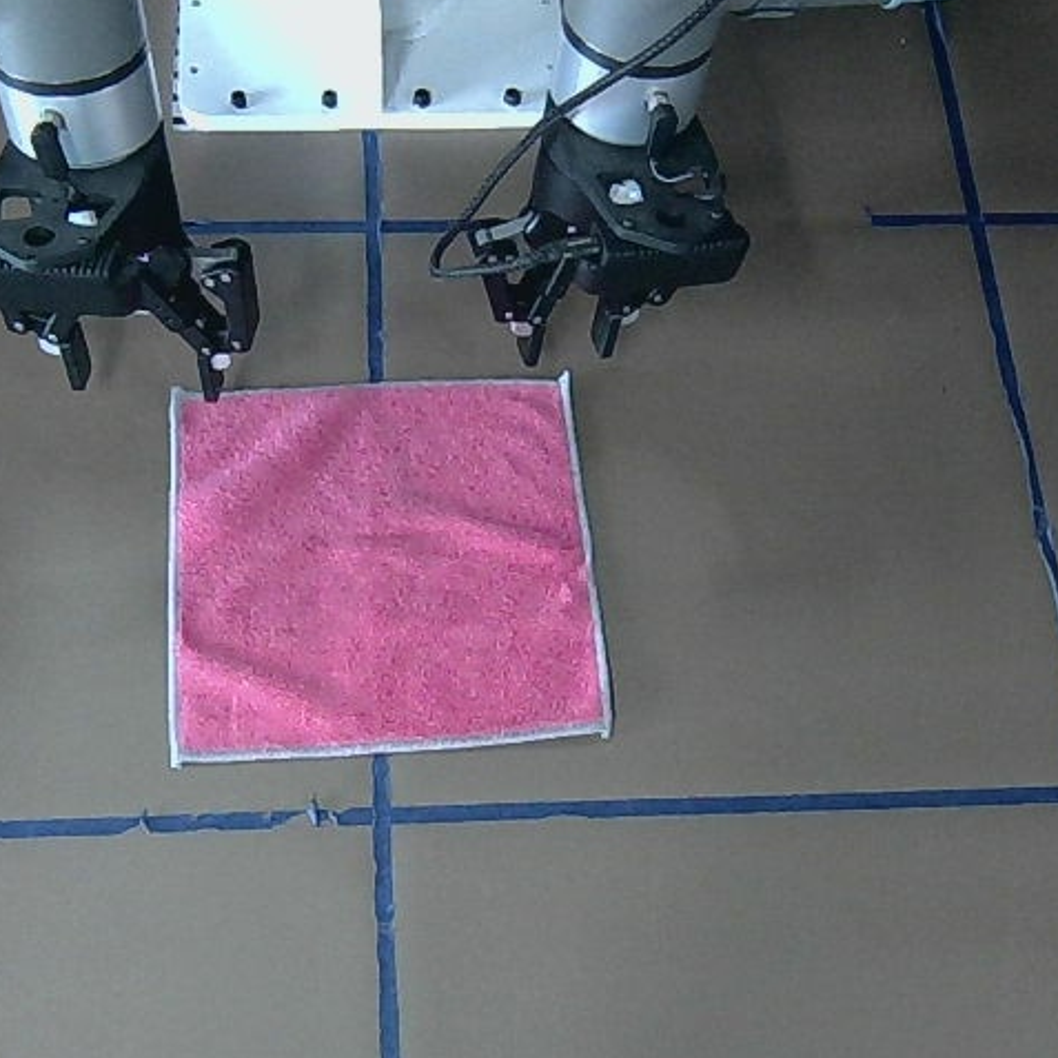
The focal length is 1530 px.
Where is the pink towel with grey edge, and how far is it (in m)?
(360, 566), 0.888 m
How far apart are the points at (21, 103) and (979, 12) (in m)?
0.71
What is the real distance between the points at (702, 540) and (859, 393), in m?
0.15
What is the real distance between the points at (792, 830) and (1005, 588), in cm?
20.7
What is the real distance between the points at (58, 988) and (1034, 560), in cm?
61.0
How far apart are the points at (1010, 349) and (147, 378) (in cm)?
54.5
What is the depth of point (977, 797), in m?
0.85
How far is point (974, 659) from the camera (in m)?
0.89
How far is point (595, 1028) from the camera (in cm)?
79.3
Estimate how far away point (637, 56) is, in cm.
71.0
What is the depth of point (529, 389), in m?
0.94
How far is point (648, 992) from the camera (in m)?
0.80
